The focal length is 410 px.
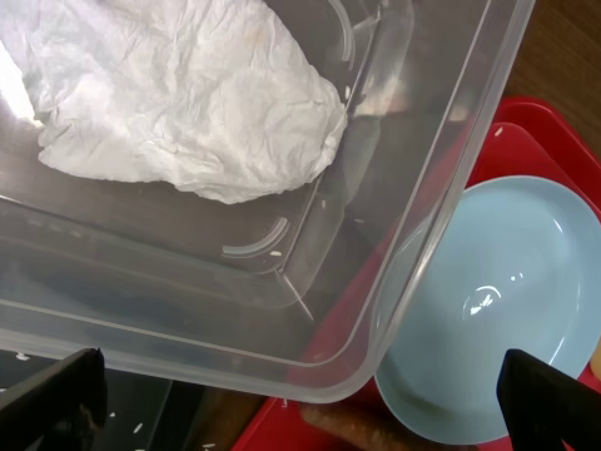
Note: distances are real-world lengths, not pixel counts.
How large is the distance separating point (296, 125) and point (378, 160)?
2.58 inches

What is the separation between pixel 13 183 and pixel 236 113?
11.1 cm

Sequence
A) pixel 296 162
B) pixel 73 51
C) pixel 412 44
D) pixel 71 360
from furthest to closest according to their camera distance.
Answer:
pixel 412 44, pixel 296 162, pixel 73 51, pixel 71 360

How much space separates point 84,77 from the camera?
0.163m

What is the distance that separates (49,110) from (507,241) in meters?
0.271

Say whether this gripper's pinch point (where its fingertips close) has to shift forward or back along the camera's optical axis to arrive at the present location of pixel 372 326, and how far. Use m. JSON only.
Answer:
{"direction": "forward", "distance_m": 0.047}

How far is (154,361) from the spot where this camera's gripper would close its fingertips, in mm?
53

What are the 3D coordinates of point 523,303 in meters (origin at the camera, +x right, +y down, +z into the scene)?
(0.160, 0.056, 0.286)

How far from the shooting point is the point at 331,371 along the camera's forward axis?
144 mm

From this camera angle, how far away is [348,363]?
0.143 meters

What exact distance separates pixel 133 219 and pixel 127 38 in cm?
8.7

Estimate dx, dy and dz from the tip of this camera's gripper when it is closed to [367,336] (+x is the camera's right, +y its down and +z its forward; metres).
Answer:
(0.023, 0.005, 0.047)

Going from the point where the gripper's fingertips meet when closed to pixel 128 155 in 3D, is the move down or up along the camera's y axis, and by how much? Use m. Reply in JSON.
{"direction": "up", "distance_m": 0.064}

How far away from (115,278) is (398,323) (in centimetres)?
14.9

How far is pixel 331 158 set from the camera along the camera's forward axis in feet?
0.690

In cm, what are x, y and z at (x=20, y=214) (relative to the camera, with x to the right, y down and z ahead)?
(-13.3, -0.5, 19.4)

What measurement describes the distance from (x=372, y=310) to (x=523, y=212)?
7.10 inches

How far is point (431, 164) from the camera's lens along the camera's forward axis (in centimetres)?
14.6

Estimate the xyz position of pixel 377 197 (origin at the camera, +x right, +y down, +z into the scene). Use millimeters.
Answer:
(46, -17, 242)

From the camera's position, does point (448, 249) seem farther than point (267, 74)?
Yes

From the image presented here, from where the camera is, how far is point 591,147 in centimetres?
27.9

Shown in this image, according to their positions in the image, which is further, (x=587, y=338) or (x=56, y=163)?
(x=587, y=338)

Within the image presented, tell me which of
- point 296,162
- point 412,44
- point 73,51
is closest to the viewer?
point 73,51

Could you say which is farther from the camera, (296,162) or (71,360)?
(296,162)

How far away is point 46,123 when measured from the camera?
0.175 meters

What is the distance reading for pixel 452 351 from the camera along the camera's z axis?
27.7 cm

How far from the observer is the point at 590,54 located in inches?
10.40
